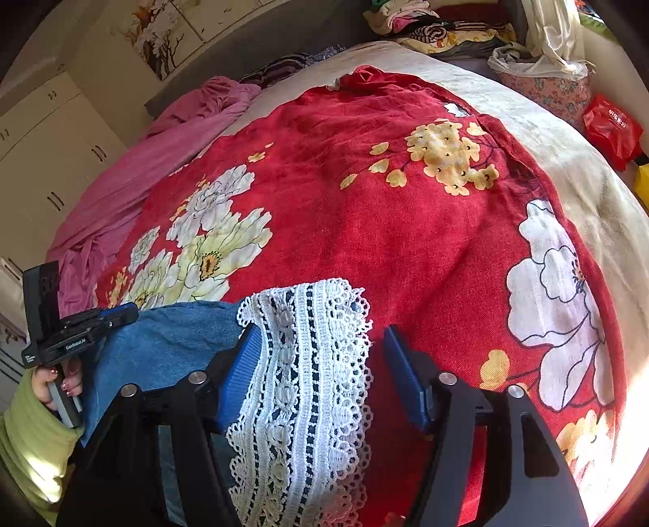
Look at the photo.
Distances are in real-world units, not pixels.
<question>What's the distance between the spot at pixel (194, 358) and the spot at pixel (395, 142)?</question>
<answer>Just about 227 mm.</answer>
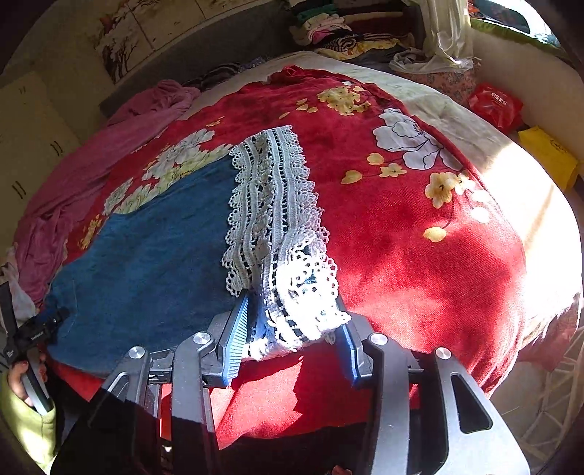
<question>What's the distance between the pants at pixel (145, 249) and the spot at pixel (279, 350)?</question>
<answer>Just about 176 mm.</answer>
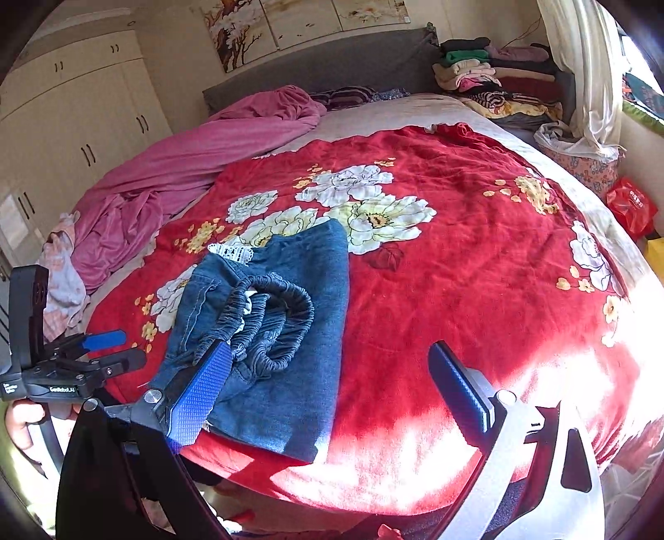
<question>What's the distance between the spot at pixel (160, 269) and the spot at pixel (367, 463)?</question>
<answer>Just about 466 mm.</answer>
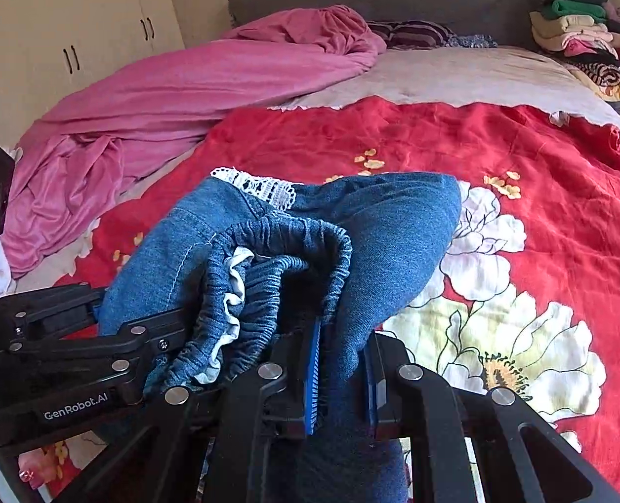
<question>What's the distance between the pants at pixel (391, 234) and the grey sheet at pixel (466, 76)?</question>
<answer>Just about 832 mm.</answer>
